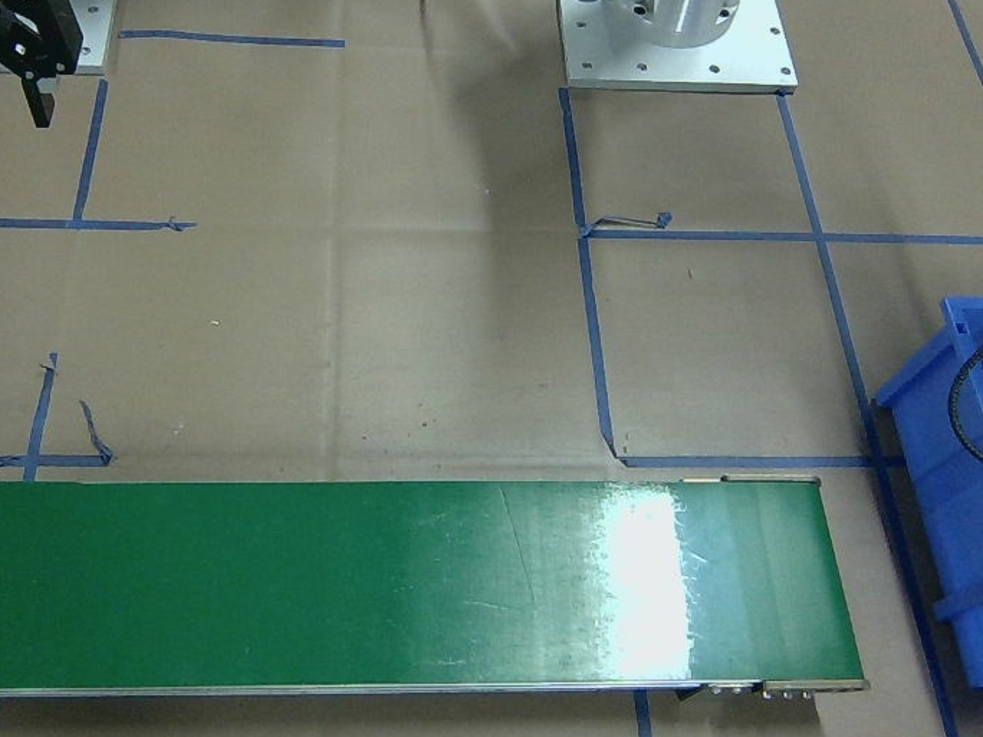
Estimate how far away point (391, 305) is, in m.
0.934
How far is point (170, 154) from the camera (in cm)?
100.9
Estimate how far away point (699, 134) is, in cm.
105.1
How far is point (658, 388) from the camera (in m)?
0.905
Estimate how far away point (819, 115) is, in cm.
108.3
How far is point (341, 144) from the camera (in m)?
1.026
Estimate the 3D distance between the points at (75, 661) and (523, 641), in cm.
31.6
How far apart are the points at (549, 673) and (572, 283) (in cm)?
37.6
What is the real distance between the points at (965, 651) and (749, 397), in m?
0.259
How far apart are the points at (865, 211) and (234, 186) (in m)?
0.637
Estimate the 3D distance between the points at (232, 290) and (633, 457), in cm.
39.4
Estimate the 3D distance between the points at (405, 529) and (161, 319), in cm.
31.4
